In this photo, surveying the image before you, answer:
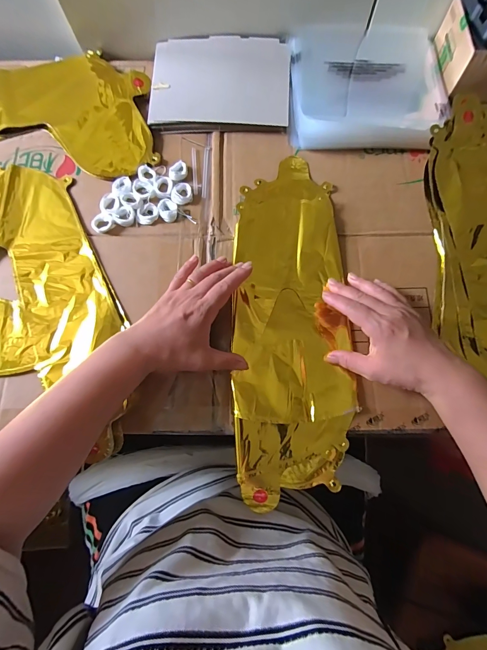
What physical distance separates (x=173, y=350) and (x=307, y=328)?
0.165 m

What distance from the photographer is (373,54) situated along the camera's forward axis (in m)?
0.539

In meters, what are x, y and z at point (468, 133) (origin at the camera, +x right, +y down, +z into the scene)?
(0.311, -0.265, 0.439)

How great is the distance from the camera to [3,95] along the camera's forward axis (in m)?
0.512

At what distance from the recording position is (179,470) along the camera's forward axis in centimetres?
50.4

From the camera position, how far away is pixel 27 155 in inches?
18.99

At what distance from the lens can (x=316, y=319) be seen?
0.400 metres

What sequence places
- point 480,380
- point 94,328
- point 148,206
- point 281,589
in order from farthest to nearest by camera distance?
1. point 148,206
2. point 94,328
3. point 480,380
4. point 281,589

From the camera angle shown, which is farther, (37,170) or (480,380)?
(37,170)

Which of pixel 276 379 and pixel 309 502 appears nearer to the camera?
pixel 276 379

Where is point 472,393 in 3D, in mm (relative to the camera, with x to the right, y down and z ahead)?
(213, 63, 294)

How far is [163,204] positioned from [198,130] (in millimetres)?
140

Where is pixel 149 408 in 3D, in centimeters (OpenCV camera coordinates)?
(-10.9, 9.6, 37.3)

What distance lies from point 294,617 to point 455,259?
0.414 m

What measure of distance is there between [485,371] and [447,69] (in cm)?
45.5

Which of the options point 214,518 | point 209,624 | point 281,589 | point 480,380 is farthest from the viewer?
point 214,518

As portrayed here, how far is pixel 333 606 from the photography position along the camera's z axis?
0.776ft

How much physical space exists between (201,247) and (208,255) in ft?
0.046

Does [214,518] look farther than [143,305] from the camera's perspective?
No

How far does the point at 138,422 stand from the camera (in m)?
0.372

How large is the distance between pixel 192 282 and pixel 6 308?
9.40 inches

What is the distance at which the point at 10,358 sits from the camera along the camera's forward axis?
0.391 meters

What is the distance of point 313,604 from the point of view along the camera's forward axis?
0.765ft
